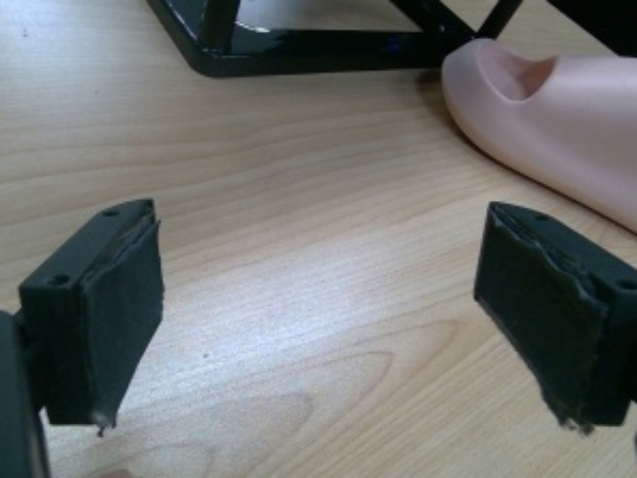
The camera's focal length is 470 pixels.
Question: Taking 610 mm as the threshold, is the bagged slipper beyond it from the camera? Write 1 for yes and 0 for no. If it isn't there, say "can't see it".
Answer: can't see it

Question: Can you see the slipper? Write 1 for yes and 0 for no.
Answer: 1

